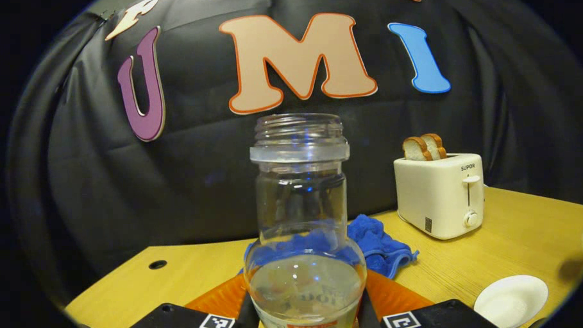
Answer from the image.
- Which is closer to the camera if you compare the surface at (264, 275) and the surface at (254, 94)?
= surface at (264, 275)
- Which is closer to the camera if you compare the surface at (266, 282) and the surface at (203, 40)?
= surface at (266, 282)
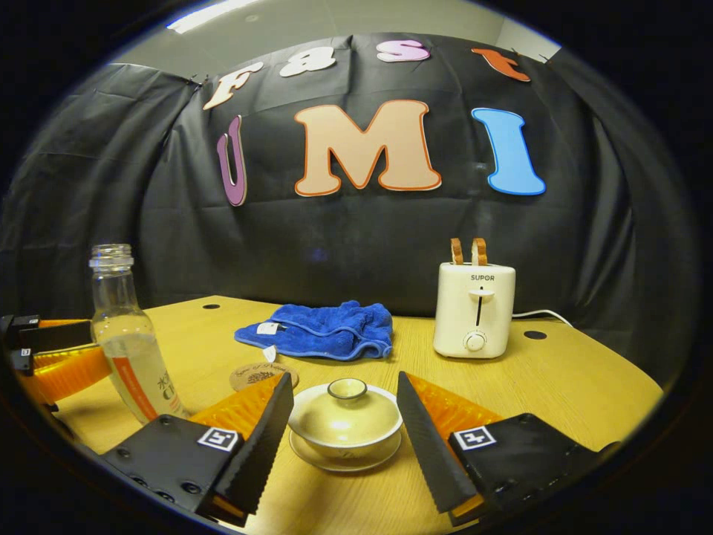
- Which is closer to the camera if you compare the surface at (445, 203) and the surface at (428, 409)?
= surface at (428, 409)
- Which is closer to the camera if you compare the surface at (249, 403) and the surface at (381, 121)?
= surface at (249, 403)
